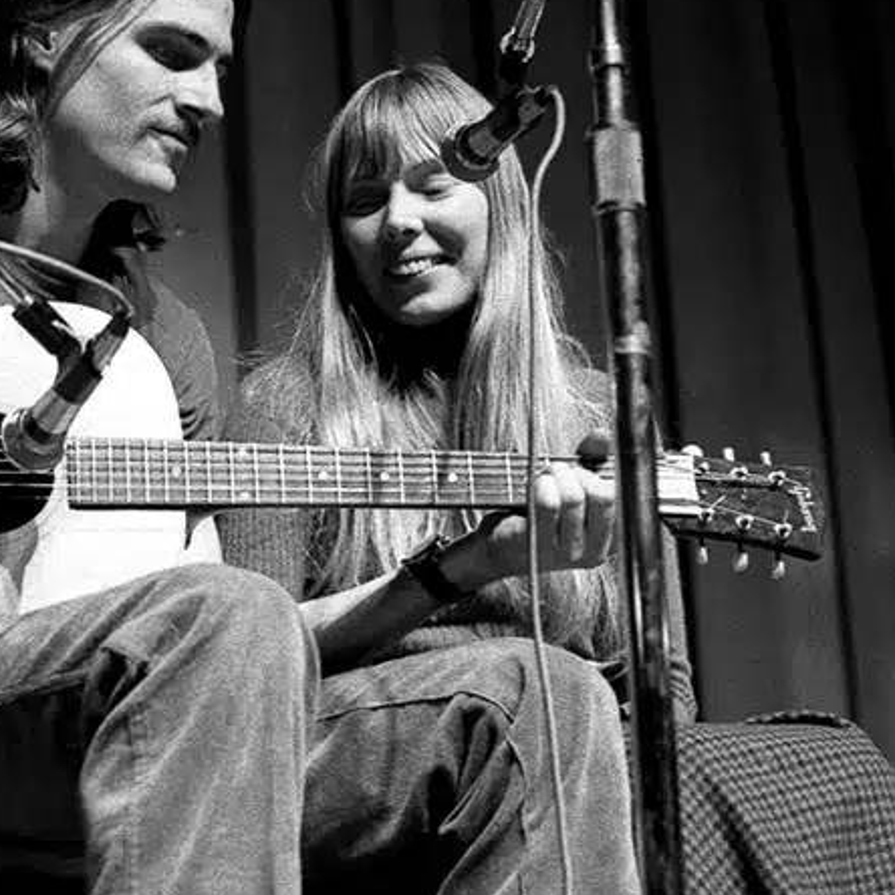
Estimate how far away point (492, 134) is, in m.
1.450
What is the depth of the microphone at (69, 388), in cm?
155.7
